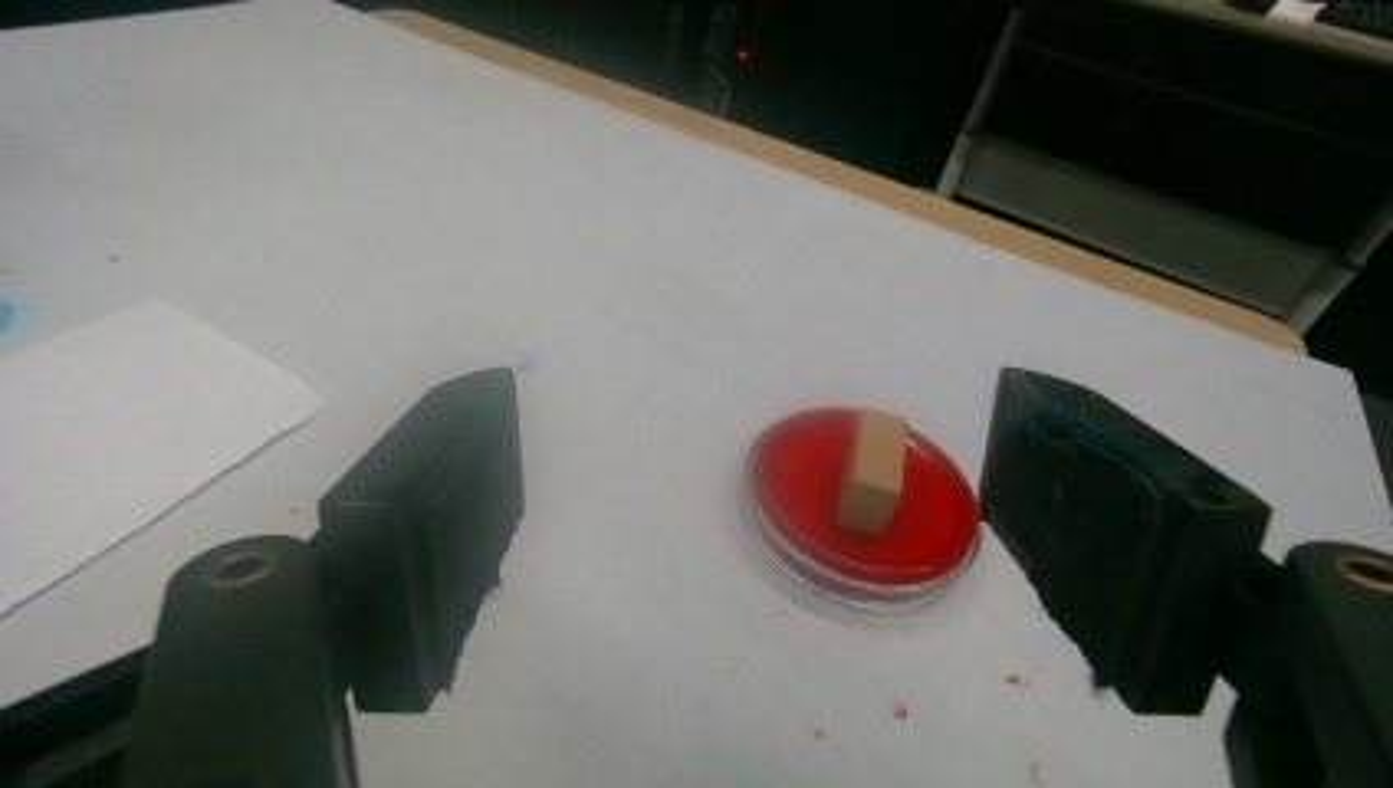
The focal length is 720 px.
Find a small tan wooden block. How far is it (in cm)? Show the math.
Location: (875, 471)
Edge pixels: (863, 532), (884, 416)
Span in pixels = sqrt((884 - 863)**2 + (532 - 416)**2) = 118 px
Real span ~ 3.7 cm
Depth = focal length * real span / span in pixels = 720 * 3.7 / 118 = 22.6 cm
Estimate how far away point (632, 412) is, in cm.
27.1
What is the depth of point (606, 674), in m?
0.190
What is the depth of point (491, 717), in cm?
17.7
